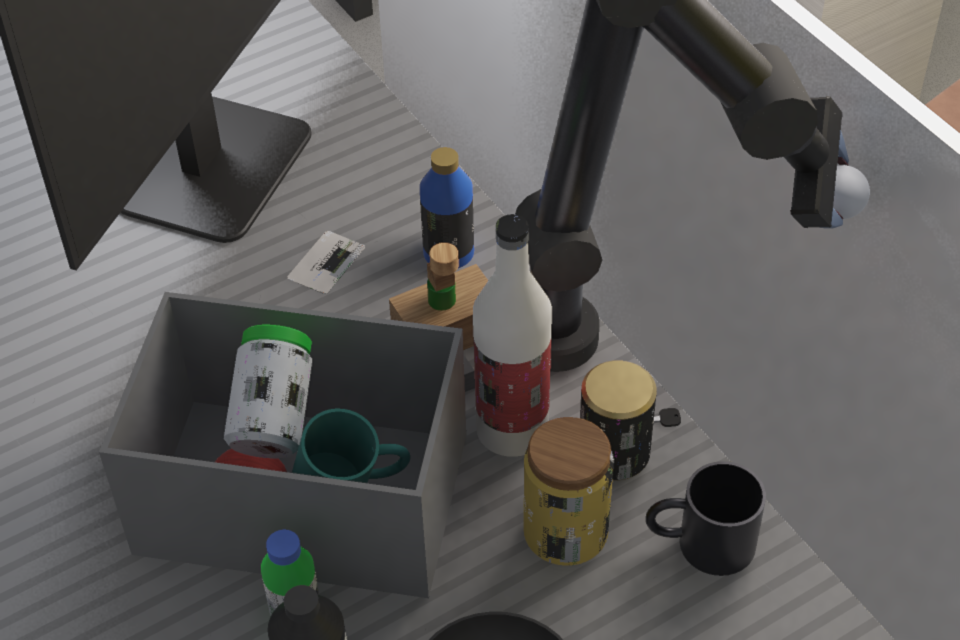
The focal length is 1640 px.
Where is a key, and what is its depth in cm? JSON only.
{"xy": [668, 417], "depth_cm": 172.0}
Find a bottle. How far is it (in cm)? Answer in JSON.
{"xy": [511, 346], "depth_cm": 156.2}
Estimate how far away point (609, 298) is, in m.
2.44
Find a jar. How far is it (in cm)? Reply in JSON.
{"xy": [567, 491], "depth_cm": 151.3}
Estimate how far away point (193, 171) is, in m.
1.96
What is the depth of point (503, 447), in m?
1.69
